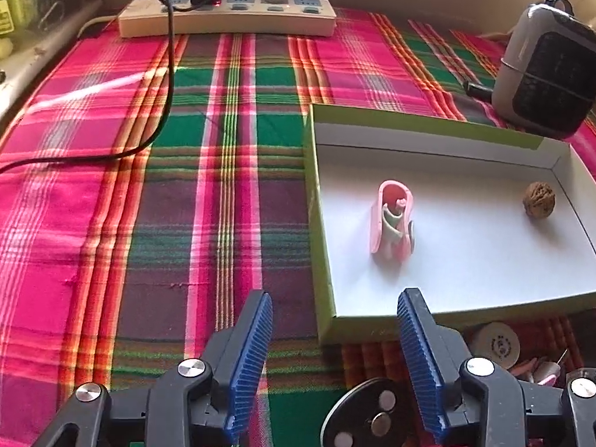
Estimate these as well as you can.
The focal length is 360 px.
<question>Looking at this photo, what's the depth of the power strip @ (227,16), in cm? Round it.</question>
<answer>The camera is 34 cm from the power strip @ (227,16).</answer>
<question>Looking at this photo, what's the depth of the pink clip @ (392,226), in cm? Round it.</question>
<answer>The camera is 20 cm from the pink clip @ (392,226).</answer>
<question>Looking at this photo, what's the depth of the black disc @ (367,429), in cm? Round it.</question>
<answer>The camera is 13 cm from the black disc @ (367,429).</answer>
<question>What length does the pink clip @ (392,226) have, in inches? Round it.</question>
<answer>I'd put the pink clip @ (392,226) at 2 in.</answer>
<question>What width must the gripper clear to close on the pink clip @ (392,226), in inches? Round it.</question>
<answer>Close to 1 in.</answer>
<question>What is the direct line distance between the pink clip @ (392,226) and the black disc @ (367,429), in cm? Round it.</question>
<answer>Best guess: 11 cm.</answer>
